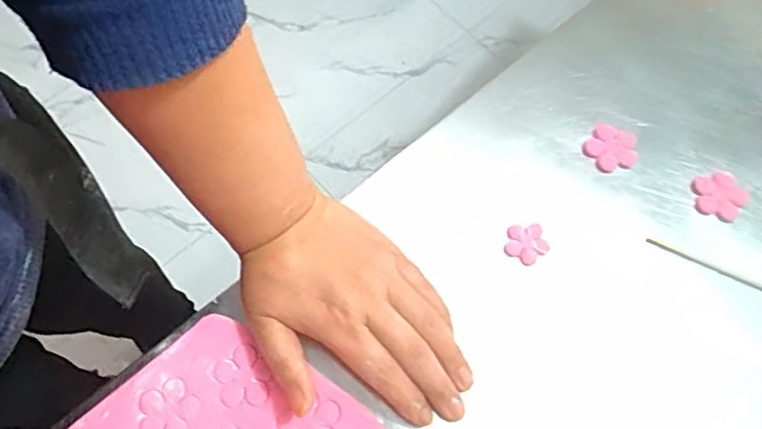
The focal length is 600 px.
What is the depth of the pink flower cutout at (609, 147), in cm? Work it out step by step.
Opposite edges: (582, 152), (637, 152)
Real size ≈ 3.7 cm
Apparent size = 637 - 582 = 55 px
Depth = focal length * real size / apparent size = 600 * 3.7 / 55 = 40.4 cm
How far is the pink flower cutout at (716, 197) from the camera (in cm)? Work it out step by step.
Opposite edges: (695, 199), (749, 199)
Real size ≈ 3.5 cm
Apparent size = 749 - 695 = 54 px
Depth = focal length * real size / apparent size = 600 * 3.5 / 54 = 38.9 cm
